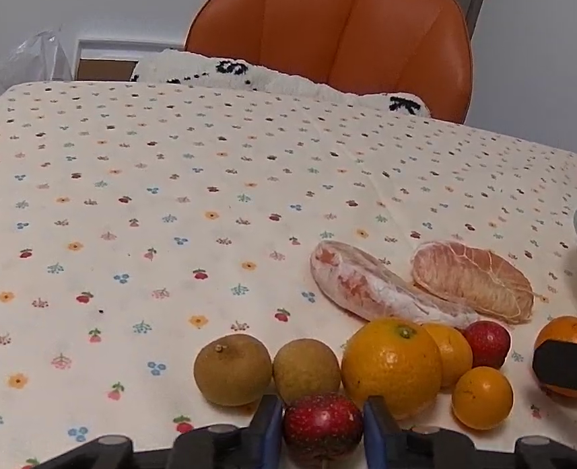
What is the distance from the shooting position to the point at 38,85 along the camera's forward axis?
1.430 feet

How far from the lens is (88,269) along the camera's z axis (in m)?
0.222

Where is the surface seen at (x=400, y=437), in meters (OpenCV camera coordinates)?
(0.026, 0.048, 0.109)

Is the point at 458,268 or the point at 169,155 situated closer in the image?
the point at 458,268

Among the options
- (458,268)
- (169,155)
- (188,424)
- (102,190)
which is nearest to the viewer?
(188,424)

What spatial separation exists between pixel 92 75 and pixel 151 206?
4.699 ft

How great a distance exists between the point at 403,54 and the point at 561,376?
71.7 cm

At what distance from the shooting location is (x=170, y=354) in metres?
0.188

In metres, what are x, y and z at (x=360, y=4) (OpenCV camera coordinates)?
(0.118, -0.404, 0.802)

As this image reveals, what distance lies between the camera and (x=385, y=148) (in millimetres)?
431

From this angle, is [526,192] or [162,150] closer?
[162,150]

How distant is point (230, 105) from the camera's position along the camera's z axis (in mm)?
453

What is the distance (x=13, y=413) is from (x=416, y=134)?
0.438 meters

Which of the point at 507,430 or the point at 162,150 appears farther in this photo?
the point at 162,150

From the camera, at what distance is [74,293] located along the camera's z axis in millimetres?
206

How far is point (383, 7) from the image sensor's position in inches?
30.97

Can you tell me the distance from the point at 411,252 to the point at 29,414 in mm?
220

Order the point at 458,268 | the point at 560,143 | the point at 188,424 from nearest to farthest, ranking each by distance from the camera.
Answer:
the point at 188,424 < the point at 458,268 < the point at 560,143

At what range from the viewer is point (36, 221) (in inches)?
9.70

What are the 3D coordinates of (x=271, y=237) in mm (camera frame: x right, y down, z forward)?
(-9, 1, 274)

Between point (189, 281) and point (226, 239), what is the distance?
42 mm

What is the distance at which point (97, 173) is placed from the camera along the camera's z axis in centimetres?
30.1

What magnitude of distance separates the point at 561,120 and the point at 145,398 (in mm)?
1406
